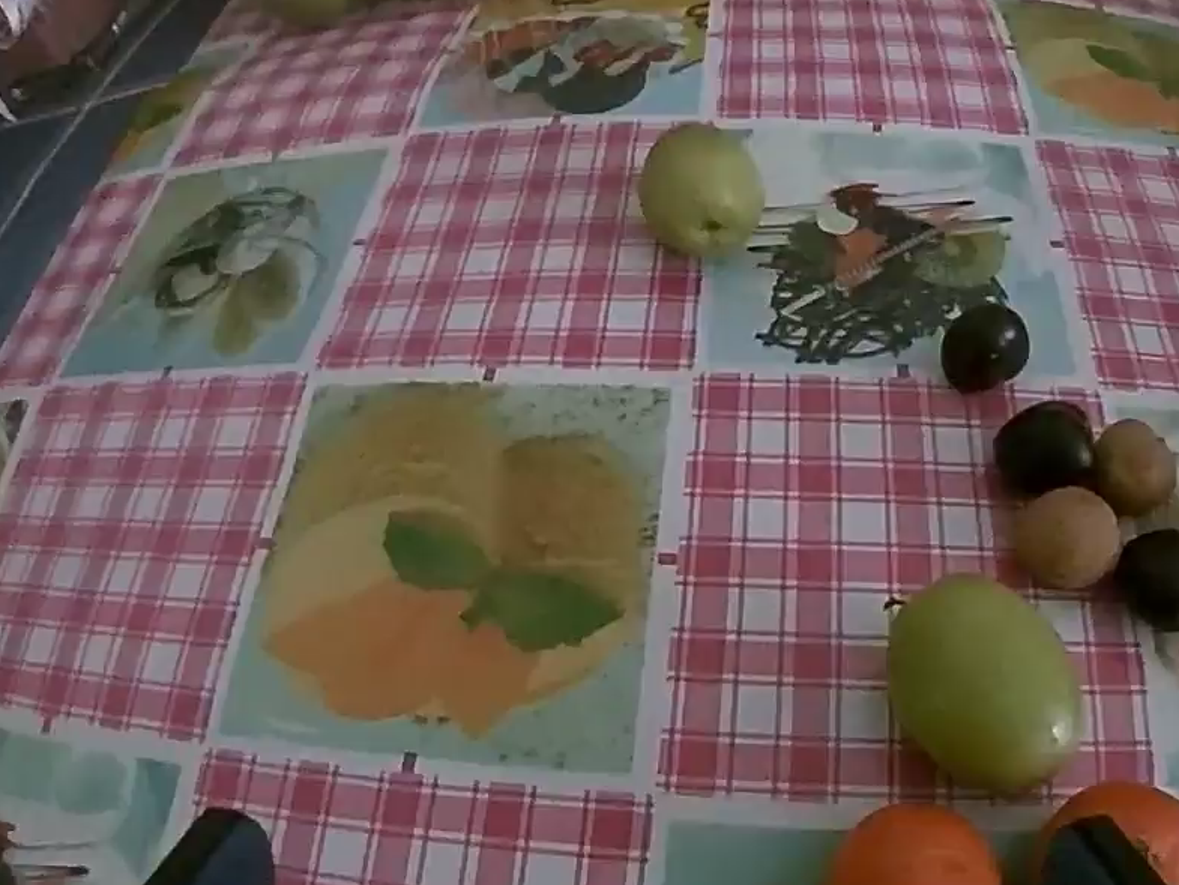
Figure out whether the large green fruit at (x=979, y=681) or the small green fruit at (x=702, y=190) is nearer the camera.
large green fruit
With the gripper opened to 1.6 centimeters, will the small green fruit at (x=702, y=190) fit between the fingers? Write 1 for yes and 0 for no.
0
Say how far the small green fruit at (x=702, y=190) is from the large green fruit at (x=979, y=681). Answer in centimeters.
16.8
